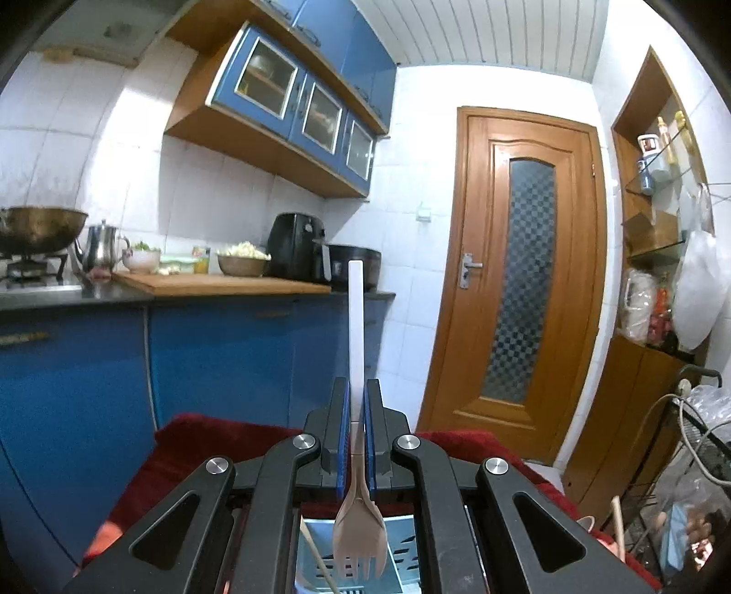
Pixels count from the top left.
Between the long white handle at (356, 350) and the spot at (457, 249), which is nearer the lens? Tell me briefly.
The long white handle at (356, 350) is in front.

How far away does the spot at (515, 444) sit from the point where this was shot? Tell me briefly.
Maybe 49.5 inches.

Where along the depth axis is the spot at (571, 306), counting from the camera? Tell me briefly.
I'd estimate 43.8 inches.

As seen in the photo, which lies farther from the camera: the spot at (211, 341) or the spot at (442, 391)? Tell me briefly.
I'd go with the spot at (442, 391).

What's the depth of the spot at (436, 352) in this frame? Tell me briefly.
Looks like 56.5 inches.

please estimate depth for the spot at (288, 422)
Tell me briefly.
That's 34.9 inches.

